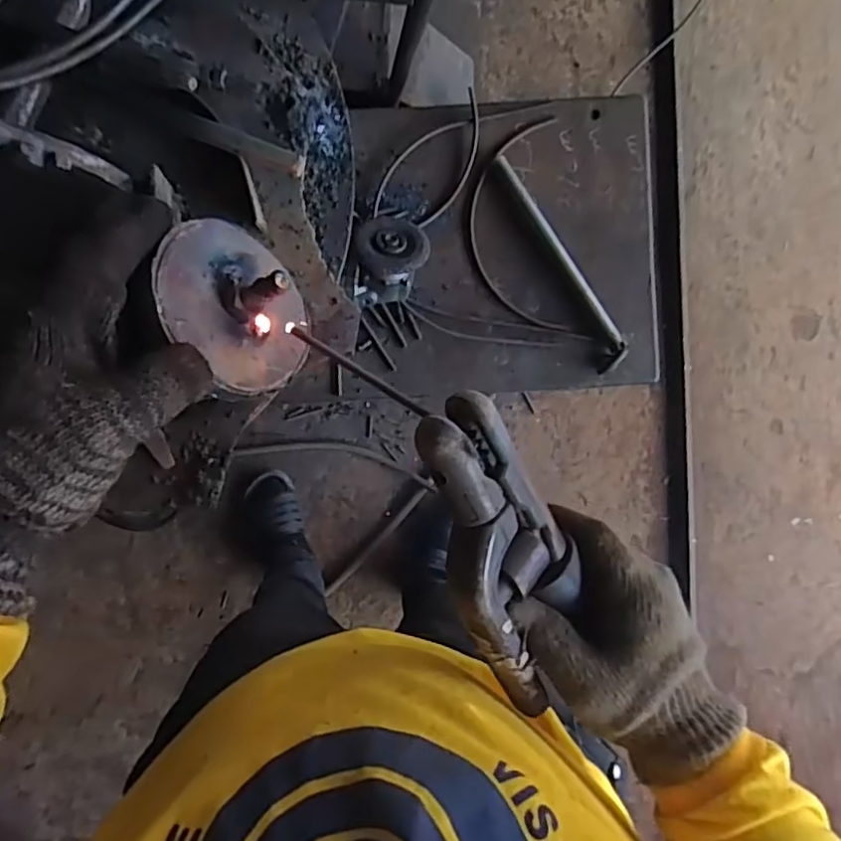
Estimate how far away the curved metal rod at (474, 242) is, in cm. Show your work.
Opposite edges: (537, 120), (552, 331)
Real size across the line of sight ≈ 23.7 cm
Size in pixels = √((552 - 537)² + (331 - 120)²) = 212 px
Focal length ≈ 640 px
Depth = focal length · real size / size in pixels = 640 · 23.7 / 212 = 71.5 cm
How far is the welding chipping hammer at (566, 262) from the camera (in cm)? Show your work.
Opposite edges: (503, 155), (618, 364)
Real size across the line of sight ≈ 26.4 cm
Size in pixels = √((618 - 503)² + (364 - 155)²) = 239 px
Depth = focal length · real size / size in pixels = 640 · 26.4 / 239 = 70.7 cm
